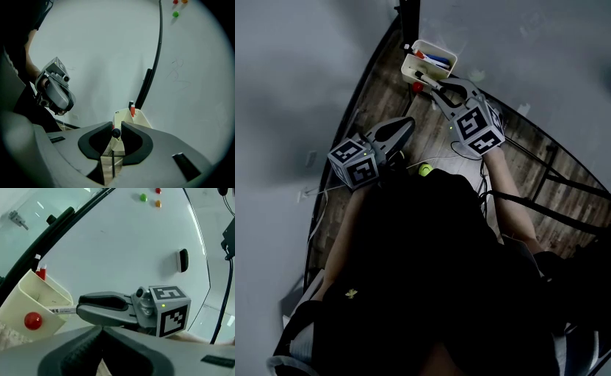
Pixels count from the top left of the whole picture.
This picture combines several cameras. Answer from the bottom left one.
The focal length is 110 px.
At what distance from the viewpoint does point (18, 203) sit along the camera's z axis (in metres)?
0.477

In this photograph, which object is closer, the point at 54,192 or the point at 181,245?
the point at 181,245

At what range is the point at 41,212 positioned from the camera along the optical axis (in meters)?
0.708

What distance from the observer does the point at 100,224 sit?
0.278 metres

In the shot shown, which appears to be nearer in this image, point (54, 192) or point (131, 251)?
point (131, 251)

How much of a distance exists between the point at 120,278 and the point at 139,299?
6.03 inches

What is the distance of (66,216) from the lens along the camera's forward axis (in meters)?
0.218

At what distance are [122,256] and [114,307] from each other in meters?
0.173

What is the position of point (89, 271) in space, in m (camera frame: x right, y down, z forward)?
(-0.079, -0.028, 0.300)

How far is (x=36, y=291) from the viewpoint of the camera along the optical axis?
0.645 ft

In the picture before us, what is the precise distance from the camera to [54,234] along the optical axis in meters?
0.220

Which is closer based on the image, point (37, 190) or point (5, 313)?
point (5, 313)

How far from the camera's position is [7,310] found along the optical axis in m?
0.136

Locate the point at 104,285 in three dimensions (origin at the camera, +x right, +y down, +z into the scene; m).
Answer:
(-0.039, 0.009, 0.337)

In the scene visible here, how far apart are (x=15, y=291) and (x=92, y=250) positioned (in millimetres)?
209

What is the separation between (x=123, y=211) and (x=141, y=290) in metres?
0.247

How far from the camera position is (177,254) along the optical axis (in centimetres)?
48.7
